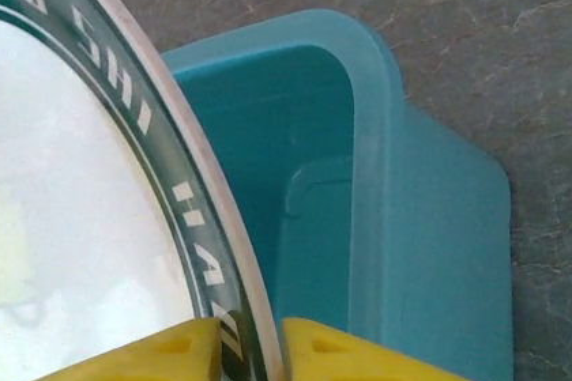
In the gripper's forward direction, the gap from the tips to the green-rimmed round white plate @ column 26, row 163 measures 0.054 m.
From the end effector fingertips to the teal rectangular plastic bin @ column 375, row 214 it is 0.090 m.
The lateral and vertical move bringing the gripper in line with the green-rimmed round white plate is 0.059 m left and 0.007 m up.
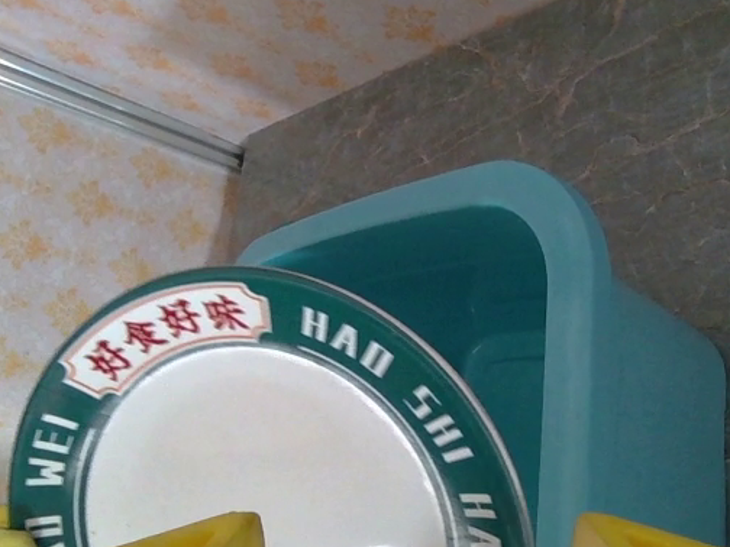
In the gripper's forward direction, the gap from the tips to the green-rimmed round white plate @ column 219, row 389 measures 0.085 m.
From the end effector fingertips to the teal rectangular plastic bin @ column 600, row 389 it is 0.075 m.
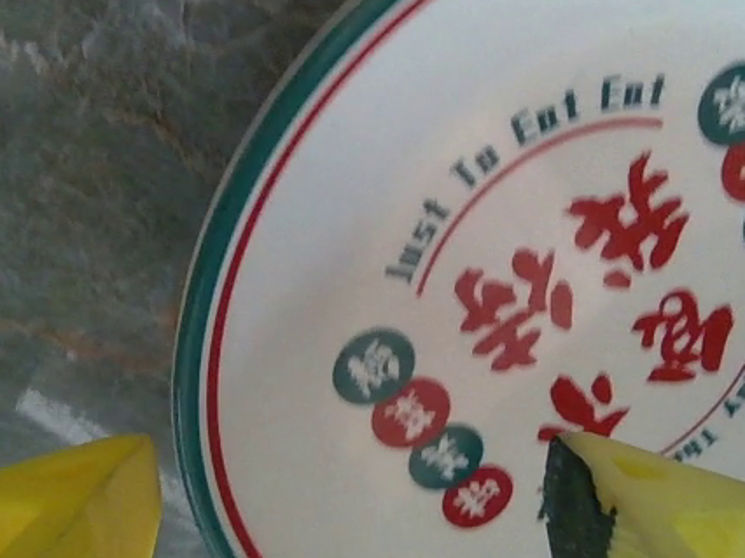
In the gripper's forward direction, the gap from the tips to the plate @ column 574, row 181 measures 0.050 m.
